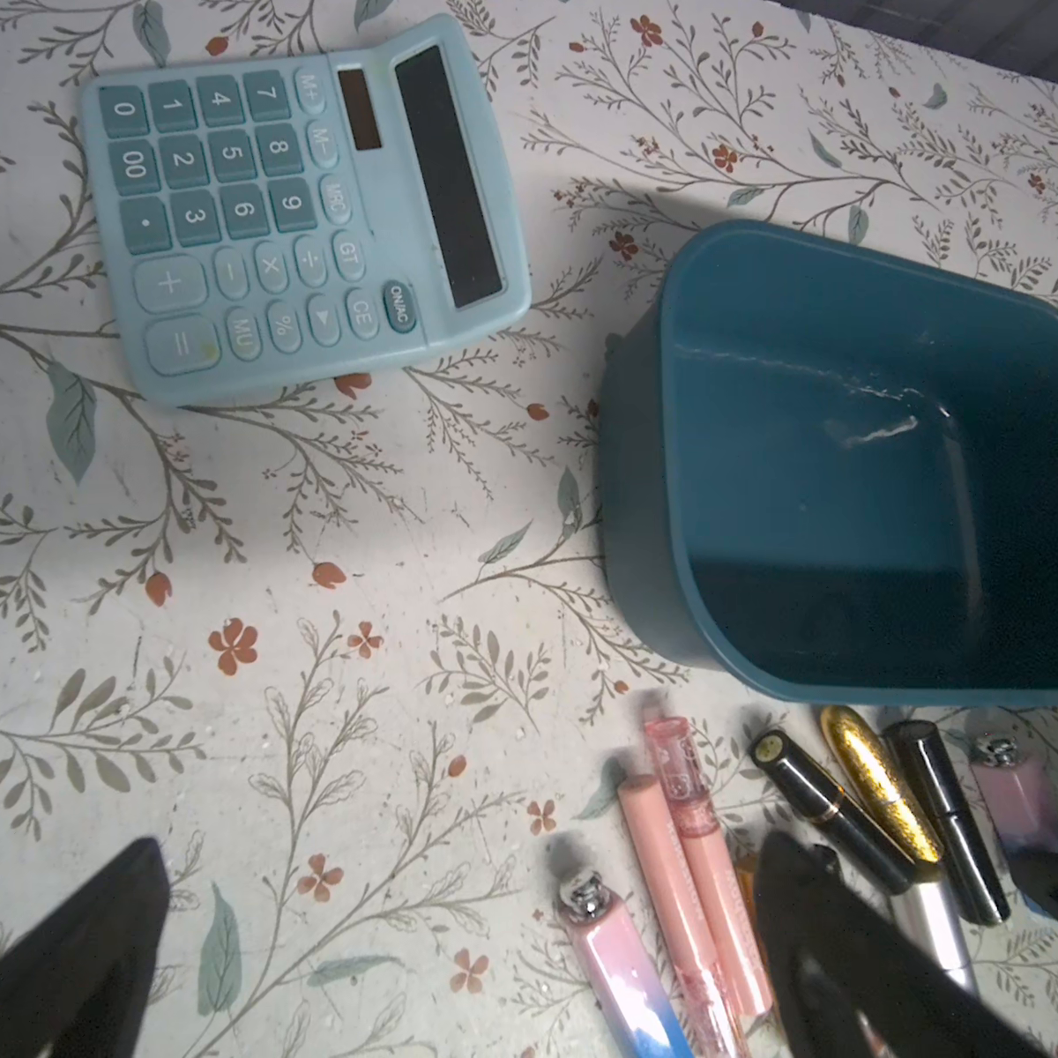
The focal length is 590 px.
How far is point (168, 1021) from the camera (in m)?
0.183
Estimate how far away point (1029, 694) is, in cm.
22.0
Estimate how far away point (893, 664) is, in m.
0.278
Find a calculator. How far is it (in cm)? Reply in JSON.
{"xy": [306, 192], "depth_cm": 21.9}
